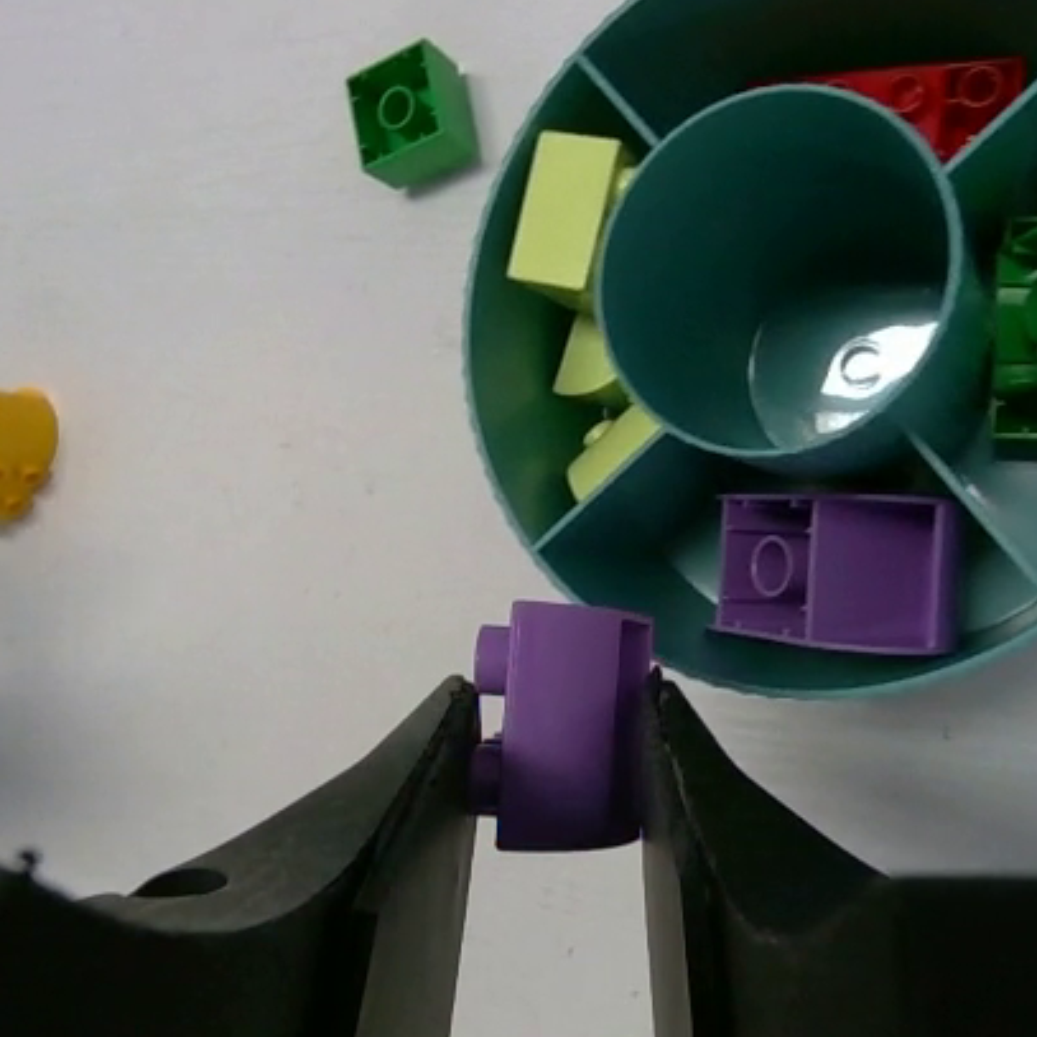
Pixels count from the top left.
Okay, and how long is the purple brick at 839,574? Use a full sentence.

The actual length of the purple brick at 839,574 is close to 0.052 m.

